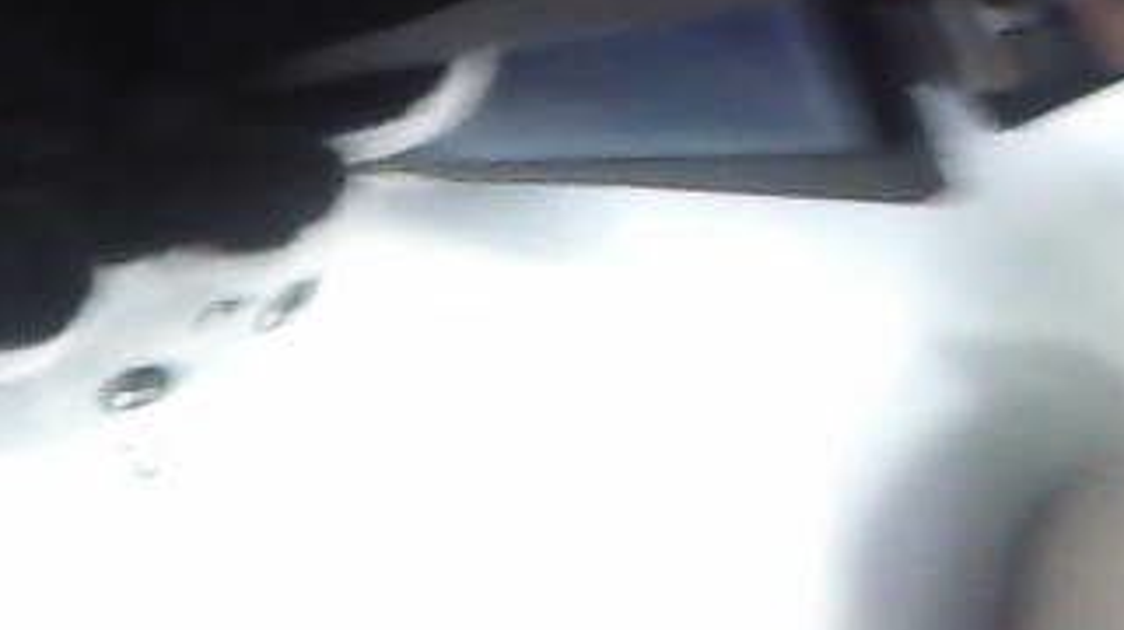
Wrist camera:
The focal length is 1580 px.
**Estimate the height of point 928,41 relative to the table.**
7.4 cm.

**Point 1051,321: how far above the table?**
0.0 cm.

